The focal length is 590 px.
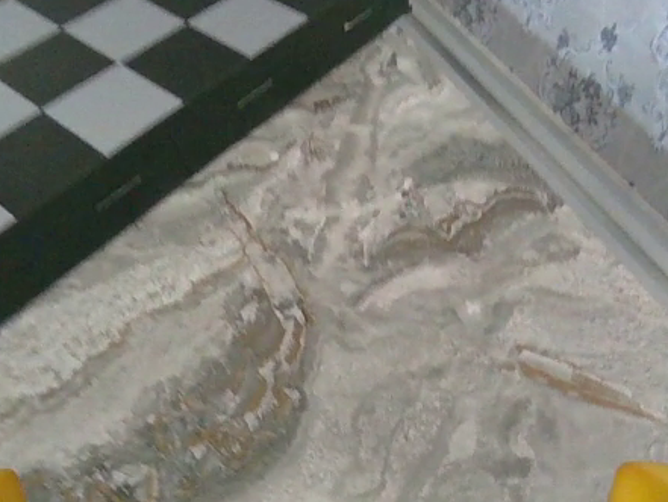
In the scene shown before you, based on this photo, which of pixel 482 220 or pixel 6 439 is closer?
pixel 6 439

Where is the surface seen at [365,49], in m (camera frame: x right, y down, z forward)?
(0.018, -0.113, 0.335)

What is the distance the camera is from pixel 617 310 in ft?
0.784

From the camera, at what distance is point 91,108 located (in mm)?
234

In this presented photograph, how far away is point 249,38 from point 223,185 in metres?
0.067

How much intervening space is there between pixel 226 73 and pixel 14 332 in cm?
13.5

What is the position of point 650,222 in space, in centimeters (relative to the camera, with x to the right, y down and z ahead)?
(14.2, -1.3, 26.9)

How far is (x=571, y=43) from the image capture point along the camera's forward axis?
13.85 inches

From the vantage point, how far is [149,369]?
0.212 metres

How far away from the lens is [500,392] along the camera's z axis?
21.4 centimetres

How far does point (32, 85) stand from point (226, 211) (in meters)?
0.094

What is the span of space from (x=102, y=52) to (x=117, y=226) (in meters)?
0.078

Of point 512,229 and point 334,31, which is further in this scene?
point 334,31

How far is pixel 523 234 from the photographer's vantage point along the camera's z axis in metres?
0.260

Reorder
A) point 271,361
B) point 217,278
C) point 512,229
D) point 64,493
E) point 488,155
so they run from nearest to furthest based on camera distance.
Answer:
point 64,493 → point 271,361 → point 217,278 → point 512,229 → point 488,155

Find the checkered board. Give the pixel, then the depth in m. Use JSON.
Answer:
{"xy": [9, 105], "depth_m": 0.233}

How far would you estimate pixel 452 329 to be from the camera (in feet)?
0.752

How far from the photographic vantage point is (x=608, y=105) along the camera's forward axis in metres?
0.341
